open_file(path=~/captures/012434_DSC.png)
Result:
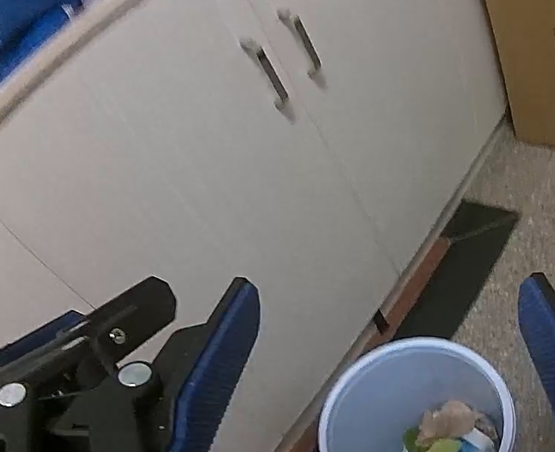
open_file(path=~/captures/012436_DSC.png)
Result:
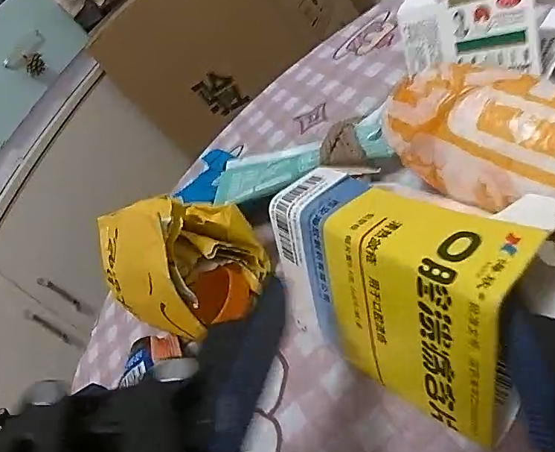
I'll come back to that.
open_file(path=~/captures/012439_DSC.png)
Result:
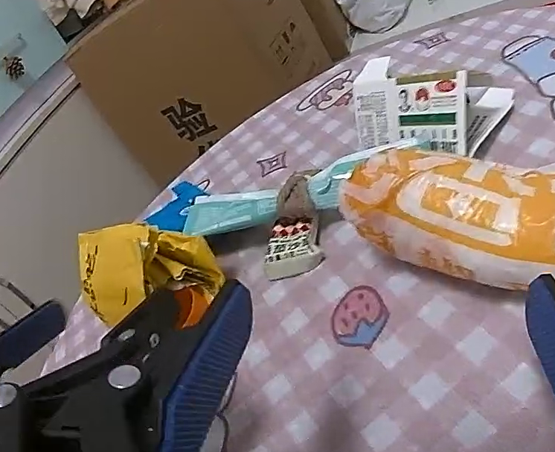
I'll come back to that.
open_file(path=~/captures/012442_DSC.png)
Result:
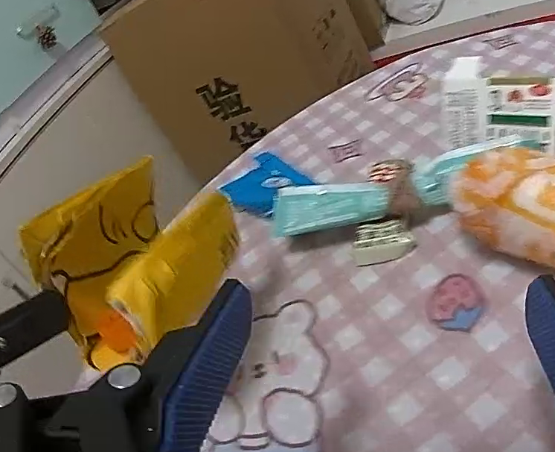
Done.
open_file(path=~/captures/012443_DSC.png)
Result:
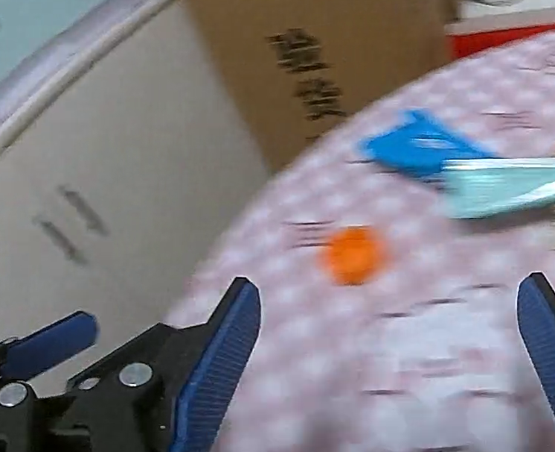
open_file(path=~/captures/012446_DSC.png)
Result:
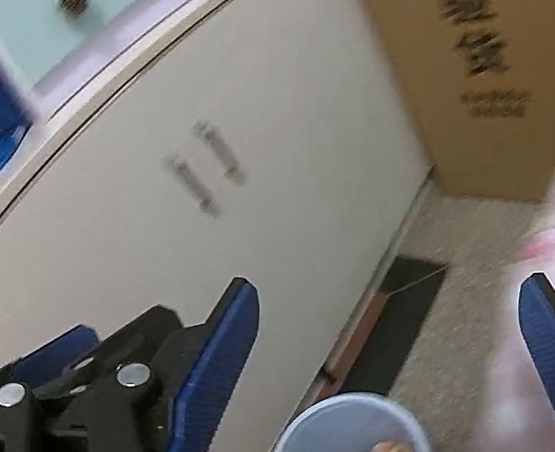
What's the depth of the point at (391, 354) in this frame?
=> approximately 959 millimetres
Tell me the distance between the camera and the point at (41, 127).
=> approximately 610 millimetres
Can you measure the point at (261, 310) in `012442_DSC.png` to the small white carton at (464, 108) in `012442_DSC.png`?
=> approximately 160 millimetres
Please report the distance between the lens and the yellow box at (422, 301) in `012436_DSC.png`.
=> approximately 101 millimetres
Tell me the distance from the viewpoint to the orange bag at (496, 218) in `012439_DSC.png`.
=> approximately 137 millimetres
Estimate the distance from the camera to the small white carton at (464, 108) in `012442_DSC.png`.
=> approximately 235 millimetres
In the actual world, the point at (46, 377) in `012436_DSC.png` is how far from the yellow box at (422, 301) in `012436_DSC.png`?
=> approximately 832 millimetres
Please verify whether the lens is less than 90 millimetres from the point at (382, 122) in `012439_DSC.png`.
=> no
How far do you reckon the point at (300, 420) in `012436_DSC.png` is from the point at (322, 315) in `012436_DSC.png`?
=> approximately 41 millimetres
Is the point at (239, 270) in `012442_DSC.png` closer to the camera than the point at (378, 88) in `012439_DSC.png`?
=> no
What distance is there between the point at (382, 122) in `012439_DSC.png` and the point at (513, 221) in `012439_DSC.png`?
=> approximately 119 millimetres
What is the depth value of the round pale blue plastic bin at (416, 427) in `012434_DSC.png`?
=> approximately 699 millimetres
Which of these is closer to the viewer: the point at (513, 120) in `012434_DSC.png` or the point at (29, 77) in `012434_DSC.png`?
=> the point at (29, 77) in `012434_DSC.png`
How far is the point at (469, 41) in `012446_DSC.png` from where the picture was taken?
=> approximately 772 millimetres
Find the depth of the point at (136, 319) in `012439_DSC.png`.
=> approximately 177 millimetres
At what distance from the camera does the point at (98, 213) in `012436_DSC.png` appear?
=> approximately 910 millimetres
